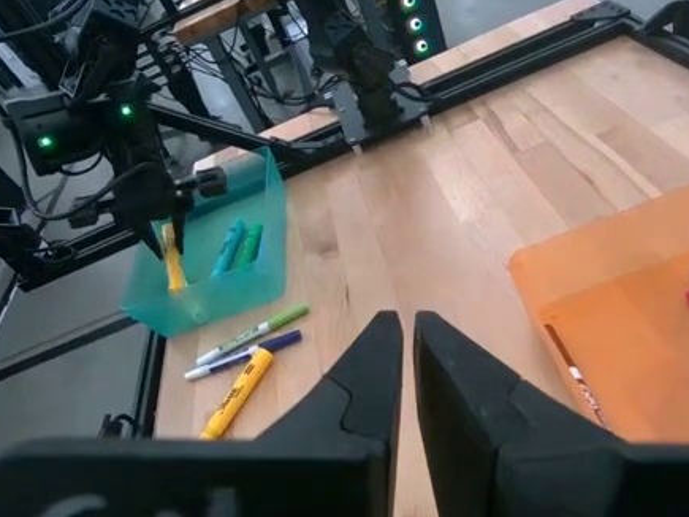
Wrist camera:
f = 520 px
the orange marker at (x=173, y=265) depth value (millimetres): 647
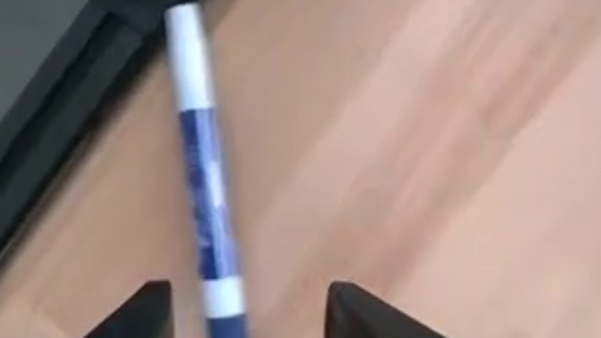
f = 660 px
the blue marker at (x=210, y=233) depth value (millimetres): 190
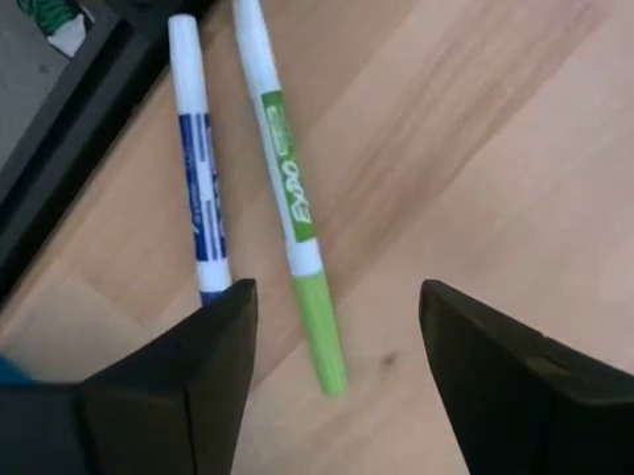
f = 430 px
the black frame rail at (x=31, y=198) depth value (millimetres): 149
